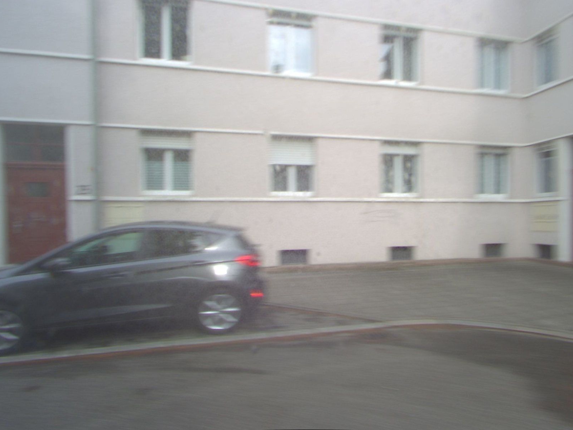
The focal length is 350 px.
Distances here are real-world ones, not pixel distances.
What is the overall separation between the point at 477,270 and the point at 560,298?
2.87 metres

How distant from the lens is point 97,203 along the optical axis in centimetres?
684

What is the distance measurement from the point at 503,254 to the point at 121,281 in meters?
10.3

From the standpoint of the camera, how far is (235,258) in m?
4.75

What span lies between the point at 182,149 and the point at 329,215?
3.96 m

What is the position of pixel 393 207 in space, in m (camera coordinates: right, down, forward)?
(2.95, -0.20, 9.48)

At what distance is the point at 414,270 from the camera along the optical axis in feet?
29.4

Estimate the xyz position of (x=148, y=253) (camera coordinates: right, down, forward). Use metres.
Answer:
(-1.76, 0.48, 4.59)

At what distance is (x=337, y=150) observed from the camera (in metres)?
9.20

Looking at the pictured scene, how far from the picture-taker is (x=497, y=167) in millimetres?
10349

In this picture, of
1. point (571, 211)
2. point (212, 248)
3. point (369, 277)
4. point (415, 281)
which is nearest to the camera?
point (212, 248)

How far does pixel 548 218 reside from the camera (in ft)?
31.1

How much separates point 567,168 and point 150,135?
35.2ft

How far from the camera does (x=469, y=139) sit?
988 cm

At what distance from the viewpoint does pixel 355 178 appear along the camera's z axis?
30.5 ft

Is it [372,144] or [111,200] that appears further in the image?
[372,144]

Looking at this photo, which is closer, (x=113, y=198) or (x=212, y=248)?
(x=212, y=248)

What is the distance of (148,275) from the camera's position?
450 centimetres

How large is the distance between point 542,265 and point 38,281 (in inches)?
445

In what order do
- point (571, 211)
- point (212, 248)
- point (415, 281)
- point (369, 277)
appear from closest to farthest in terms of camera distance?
point (212, 248), point (415, 281), point (369, 277), point (571, 211)

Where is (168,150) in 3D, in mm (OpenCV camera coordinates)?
(-2832, -1486, 8673)

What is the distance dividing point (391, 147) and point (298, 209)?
3138mm

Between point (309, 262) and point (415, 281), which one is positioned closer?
point (415, 281)
